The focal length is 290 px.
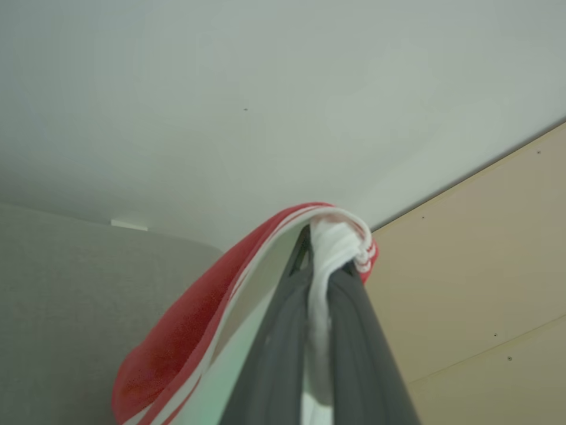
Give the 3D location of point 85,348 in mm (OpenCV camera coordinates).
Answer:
(-200, 139, 317)

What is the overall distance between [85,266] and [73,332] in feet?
0.26

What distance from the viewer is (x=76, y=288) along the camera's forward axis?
1.126 ft

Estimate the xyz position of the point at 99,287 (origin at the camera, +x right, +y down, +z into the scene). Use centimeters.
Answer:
(-21.5, 8.8, 36.6)

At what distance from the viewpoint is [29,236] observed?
325 mm

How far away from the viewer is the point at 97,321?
0.34 m

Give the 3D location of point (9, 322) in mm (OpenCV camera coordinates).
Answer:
(-240, 97, 273)

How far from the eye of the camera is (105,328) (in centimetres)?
34.6

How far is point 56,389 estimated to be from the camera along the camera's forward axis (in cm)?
27.8

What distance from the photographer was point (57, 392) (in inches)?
10.89

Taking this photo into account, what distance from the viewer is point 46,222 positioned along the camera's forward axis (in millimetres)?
350

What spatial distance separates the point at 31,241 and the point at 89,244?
2.56 inches

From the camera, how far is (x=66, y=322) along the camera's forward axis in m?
0.32

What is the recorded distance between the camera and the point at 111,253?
0.41m

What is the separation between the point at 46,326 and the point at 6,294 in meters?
0.04

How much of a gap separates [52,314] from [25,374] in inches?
2.25
